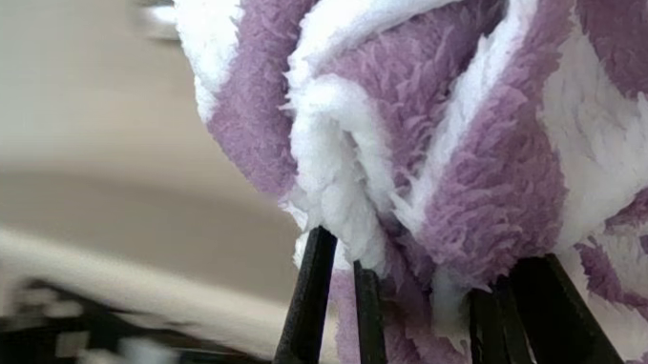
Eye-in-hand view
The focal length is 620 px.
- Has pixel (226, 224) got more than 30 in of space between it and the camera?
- Nope
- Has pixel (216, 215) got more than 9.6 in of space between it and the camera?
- Yep
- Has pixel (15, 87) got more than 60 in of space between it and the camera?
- Nope
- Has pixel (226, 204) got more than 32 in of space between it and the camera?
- Nope
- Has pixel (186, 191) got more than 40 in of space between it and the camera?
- Nope
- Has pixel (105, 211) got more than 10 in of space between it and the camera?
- Yep
